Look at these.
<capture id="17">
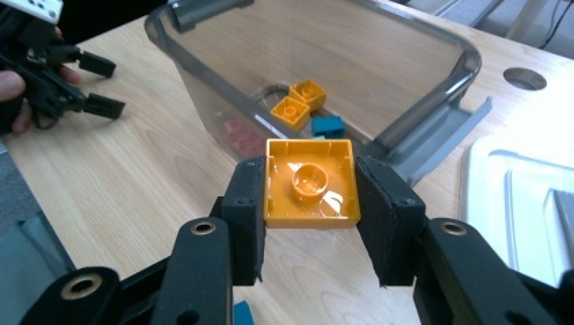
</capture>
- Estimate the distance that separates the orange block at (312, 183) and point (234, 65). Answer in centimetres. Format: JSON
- {"value_cm": 26.9}
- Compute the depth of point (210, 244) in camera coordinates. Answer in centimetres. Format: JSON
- {"value_cm": 6.4}
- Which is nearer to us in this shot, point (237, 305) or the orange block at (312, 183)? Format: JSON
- {"value": "orange block at (312, 183)"}
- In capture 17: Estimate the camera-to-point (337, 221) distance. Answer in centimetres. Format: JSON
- {"value_cm": 9.3}
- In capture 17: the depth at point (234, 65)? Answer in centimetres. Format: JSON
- {"value_cm": 33.9}
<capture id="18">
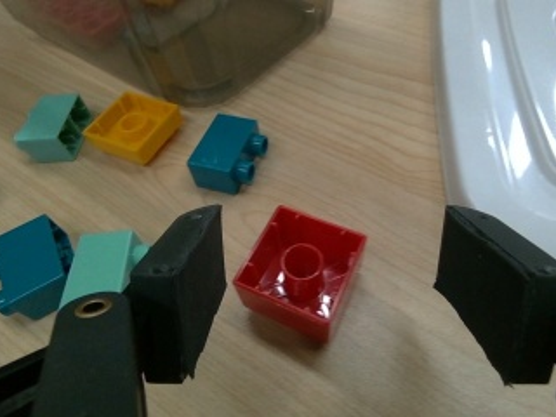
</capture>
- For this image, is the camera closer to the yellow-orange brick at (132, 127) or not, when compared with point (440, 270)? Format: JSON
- {"value": false}
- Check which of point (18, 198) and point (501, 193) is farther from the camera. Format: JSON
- {"value": "point (18, 198)"}
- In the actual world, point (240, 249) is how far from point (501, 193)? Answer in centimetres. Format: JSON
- {"value_cm": 9.9}
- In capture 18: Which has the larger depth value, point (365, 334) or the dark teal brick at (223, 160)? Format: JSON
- {"value": "dark teal brick at (223, 160)"}
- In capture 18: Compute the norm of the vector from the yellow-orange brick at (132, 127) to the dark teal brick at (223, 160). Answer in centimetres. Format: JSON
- {"value_cm": 5.9}
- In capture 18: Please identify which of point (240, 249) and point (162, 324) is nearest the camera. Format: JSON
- {"value": "point (162, 324)"}
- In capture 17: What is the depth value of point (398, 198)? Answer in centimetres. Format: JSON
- {"value_cm": 7.5}
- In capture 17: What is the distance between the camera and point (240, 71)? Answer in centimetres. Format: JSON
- {"value_cm": 34.7}
